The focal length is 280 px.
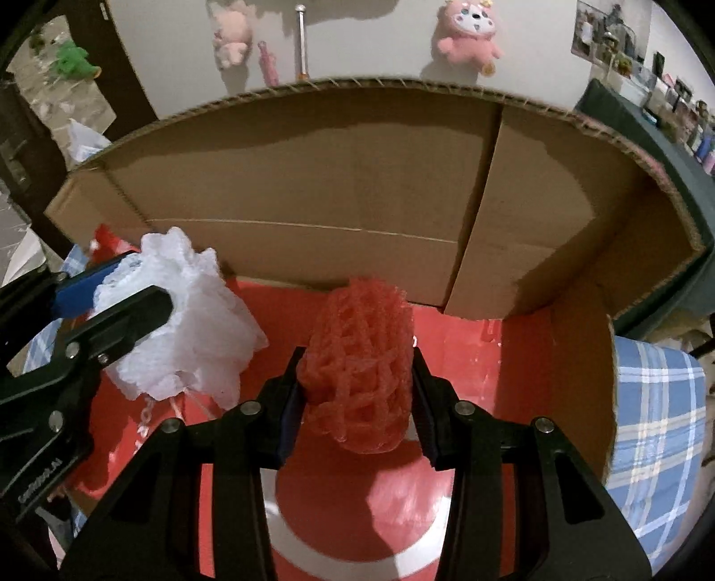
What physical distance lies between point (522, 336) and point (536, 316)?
0.052ft

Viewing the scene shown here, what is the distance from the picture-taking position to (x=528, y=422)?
0.119 m

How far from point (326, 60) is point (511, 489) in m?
1.061

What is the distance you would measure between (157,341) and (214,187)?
3.13 inches

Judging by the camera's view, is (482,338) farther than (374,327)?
Yes

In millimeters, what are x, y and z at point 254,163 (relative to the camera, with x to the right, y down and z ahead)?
(-41, -49, 99)

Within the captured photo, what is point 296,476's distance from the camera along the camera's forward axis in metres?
0.134

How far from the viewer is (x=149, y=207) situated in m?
0.141

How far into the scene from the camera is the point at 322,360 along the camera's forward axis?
0.091 meters

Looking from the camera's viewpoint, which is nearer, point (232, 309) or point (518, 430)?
point (518, 430)

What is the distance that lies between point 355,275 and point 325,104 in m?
0.102

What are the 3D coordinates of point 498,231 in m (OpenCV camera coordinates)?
(0.058, -0.022, 0.101)

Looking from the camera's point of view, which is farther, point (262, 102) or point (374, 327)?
point (374, 327)

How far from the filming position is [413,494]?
0.405ft

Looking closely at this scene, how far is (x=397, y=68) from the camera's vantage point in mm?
679

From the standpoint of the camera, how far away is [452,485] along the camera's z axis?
12.3cm

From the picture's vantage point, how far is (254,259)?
0.173 m
